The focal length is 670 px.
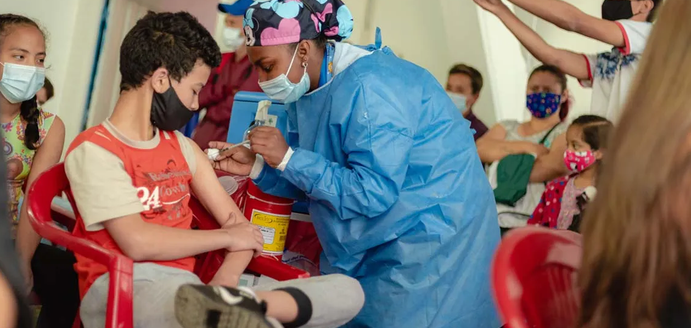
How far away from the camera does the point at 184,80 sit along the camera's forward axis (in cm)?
175

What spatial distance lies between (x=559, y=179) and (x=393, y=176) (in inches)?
55.1

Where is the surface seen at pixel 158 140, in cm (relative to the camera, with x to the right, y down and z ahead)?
(-48, -6, 173)

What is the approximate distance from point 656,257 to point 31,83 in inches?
75.9

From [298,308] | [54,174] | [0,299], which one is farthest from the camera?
[54,174]

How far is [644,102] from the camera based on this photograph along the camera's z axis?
0.96 meters

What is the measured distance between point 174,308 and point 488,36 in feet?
13.1

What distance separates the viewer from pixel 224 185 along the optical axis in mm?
2273

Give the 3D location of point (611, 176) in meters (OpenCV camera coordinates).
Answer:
(0.39, 0.02, 0.99)

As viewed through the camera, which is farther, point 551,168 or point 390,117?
point 551,168

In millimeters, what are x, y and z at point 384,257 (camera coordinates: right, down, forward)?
(112, 270, 1959)

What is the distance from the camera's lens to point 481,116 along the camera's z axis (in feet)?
15.6

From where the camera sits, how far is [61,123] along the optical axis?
2304mm

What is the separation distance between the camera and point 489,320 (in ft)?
6.76

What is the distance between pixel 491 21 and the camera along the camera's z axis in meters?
4.82

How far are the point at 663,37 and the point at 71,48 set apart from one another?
413cm

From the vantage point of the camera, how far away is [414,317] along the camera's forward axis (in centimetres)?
192

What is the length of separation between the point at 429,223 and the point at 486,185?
29 centimetres

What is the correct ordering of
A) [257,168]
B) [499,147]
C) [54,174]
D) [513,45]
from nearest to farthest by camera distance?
[54,174] < [257,168] < [499,147] < [513,45]

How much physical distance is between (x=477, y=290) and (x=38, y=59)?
1597mm

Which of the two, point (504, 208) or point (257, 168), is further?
point (504, 208)

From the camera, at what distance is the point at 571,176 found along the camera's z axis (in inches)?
115

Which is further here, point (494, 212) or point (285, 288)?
point (494, 212)
